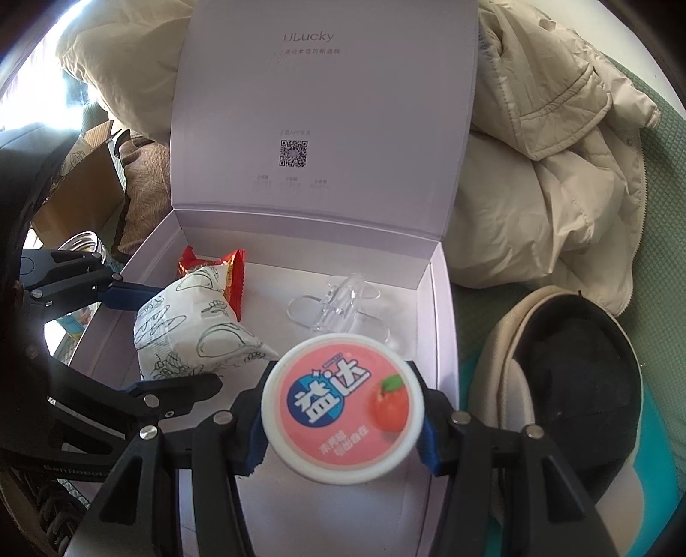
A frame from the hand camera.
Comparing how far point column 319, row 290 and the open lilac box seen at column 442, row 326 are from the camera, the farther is point column 319, row 290.
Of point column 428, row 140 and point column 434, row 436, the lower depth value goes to point column 434, row 436.
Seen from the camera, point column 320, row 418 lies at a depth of 2.9 inches.
